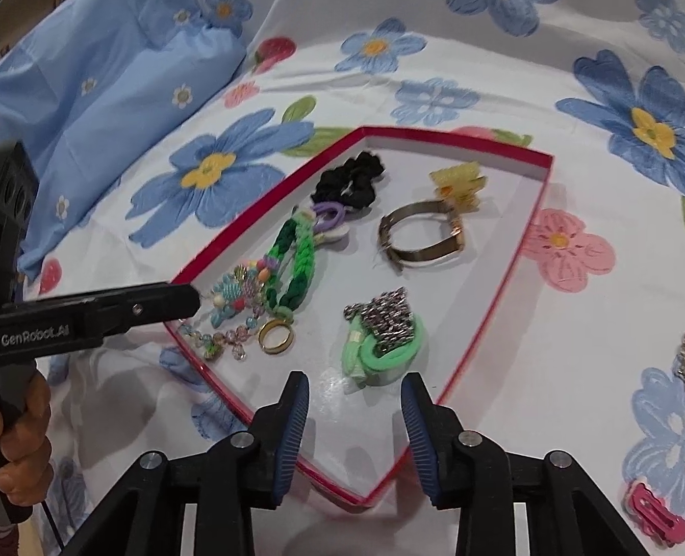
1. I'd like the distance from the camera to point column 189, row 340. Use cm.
20.5
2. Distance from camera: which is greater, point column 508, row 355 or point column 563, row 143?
point column 563, row 143
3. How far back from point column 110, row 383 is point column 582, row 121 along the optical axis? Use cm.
10.1
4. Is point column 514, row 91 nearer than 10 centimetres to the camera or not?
nope
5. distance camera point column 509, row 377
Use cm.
14.0
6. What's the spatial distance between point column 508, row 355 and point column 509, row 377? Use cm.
1.3
